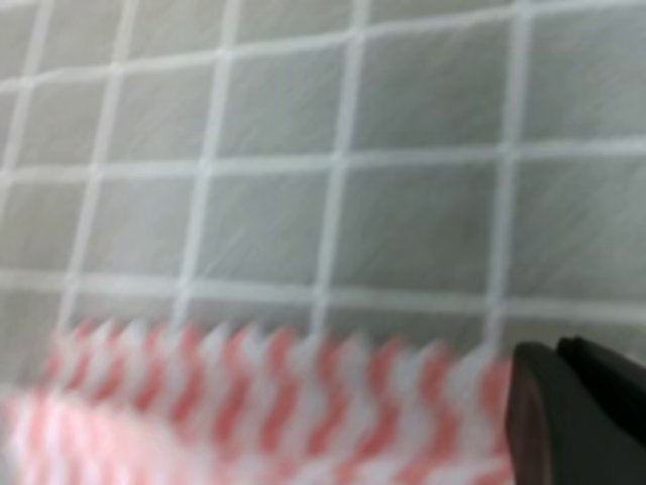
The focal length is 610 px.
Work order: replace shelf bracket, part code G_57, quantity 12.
From where this photo was taken, how far away is the towel at pixel (253,395)? (Unit: centimetres) Just the number. 17.2
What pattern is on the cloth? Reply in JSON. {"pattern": "stripes"}
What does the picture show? A blurry close view of a red and white striped cloth on a grey surface with a grid of white lines, with a dark object at the lower right edge.
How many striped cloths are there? Just one
Depth-wise, which is further back, the surface at (145,465) or the surface at (641,99)? surface at (145,465)
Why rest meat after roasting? Resting lets the juices settle so the meat stays moist when it's cut.
What's the depth to the surface at (499,382)? (Unit: centimetres) Just the number. 14.6
Tell me how far into the scene the surface at (424,443) sits, measured from the camera. (Unit: centimetres) Just the number. 15.0
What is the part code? The part code is G_57.
